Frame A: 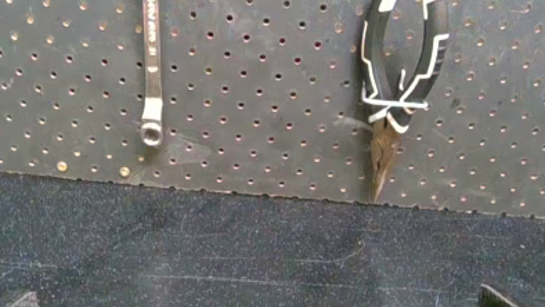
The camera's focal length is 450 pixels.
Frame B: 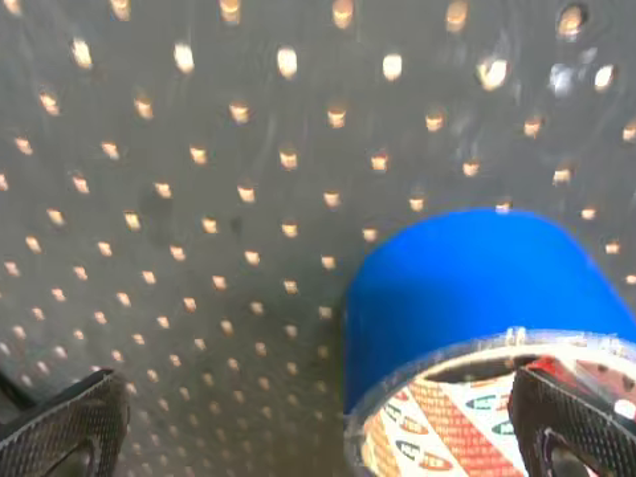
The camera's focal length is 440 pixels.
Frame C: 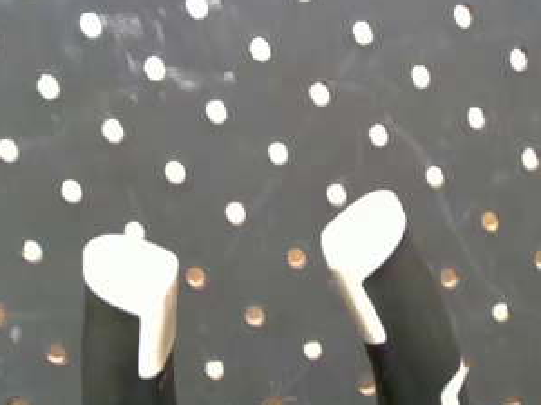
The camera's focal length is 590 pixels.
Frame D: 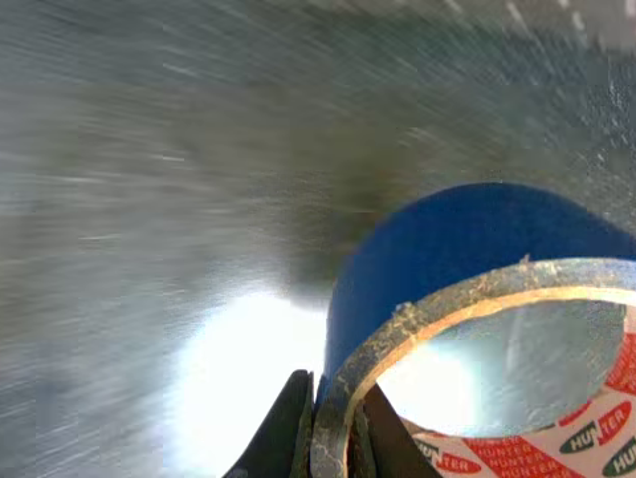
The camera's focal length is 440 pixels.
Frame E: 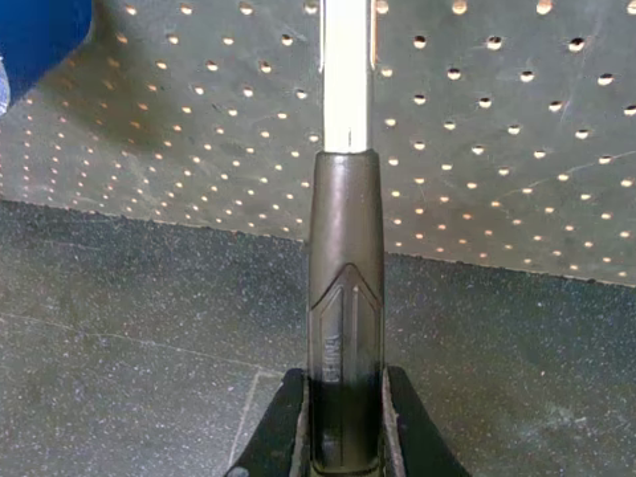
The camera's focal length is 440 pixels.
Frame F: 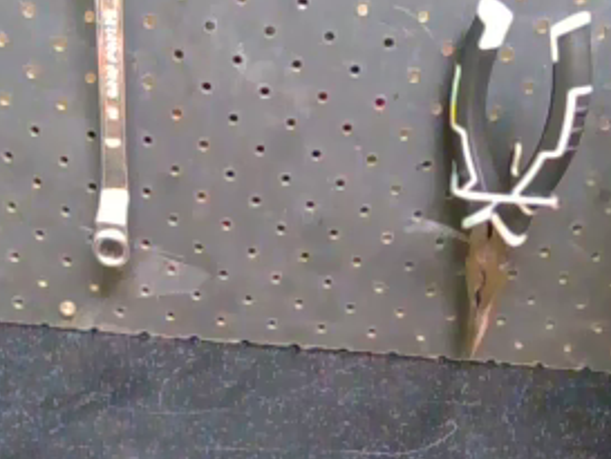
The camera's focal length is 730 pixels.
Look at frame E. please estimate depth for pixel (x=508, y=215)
21.9 cm

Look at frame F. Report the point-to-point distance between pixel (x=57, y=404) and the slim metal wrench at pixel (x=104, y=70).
15.0 cm

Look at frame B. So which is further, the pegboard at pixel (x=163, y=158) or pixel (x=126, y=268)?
pixel (x=126, y=268)

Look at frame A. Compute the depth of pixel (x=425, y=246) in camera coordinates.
34.8 cm

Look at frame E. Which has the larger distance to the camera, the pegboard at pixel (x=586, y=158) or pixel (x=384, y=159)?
pixel (x=384, y=159)

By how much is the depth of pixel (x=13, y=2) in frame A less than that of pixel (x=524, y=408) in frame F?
5.0 cm

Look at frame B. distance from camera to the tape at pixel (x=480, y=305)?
10.6 cm

